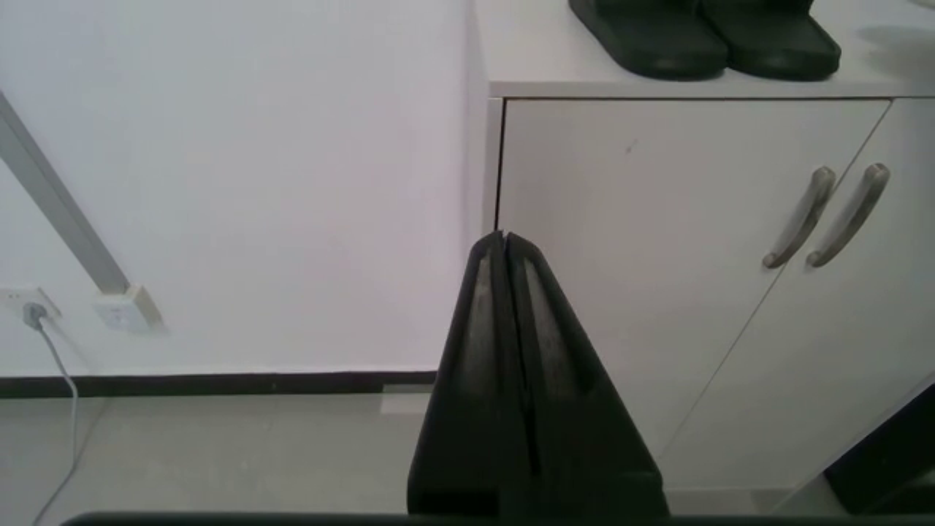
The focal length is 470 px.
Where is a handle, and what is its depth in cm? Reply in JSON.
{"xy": [878, 173], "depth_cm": 29.5}
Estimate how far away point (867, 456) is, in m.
0.699
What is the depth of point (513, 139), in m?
0.266
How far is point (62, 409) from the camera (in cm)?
82.8
